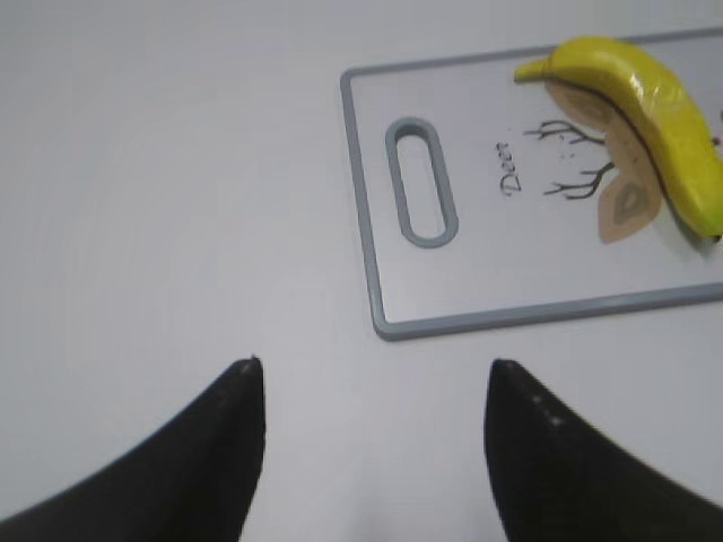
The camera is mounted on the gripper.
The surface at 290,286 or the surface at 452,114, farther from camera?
The surface at 452,114

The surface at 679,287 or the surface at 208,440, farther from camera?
The surface at 679,287

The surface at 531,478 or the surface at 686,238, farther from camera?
The surface at 686,238

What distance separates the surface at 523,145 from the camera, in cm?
Roughly 41.2 cm

